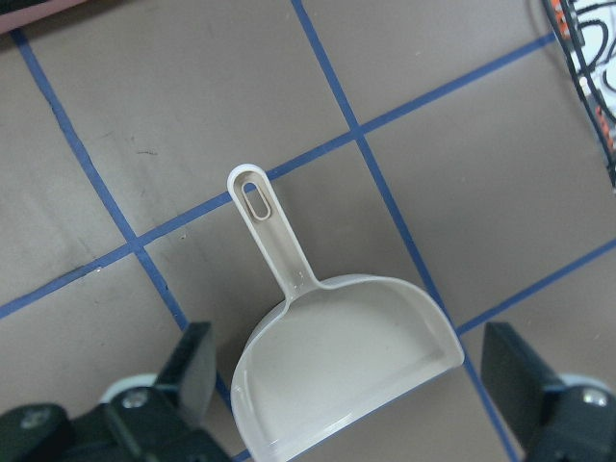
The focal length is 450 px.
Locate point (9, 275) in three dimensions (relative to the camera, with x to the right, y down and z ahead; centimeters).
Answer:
(-27.3, 4.1, 39.9)

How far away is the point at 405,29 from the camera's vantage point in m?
0.448

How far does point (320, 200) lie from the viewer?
0.440 m

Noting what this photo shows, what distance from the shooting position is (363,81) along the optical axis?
0.442 metres

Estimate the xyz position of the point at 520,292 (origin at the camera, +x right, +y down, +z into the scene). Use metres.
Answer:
(0.222, 0.067, 0.475)

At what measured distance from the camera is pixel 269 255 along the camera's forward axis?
43.2 centimetres

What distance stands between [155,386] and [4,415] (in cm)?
3.0

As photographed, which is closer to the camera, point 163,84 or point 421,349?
point 163,84

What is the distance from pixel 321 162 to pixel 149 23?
204 millimetres

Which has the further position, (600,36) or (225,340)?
(600,36)

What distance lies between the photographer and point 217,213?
42.5cm

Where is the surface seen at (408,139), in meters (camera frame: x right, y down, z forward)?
(0.098, -0.092, 0.452)

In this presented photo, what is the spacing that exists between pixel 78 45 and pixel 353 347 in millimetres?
388

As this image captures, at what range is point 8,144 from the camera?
394mm

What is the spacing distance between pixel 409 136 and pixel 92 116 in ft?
0.991

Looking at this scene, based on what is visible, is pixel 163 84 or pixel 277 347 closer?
pixel 163 84

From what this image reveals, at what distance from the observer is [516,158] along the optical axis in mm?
470

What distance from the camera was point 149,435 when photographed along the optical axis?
8.6cm

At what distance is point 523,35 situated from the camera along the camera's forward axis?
465 mm

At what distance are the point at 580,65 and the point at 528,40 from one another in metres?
0.061

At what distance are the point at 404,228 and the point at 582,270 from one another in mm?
208
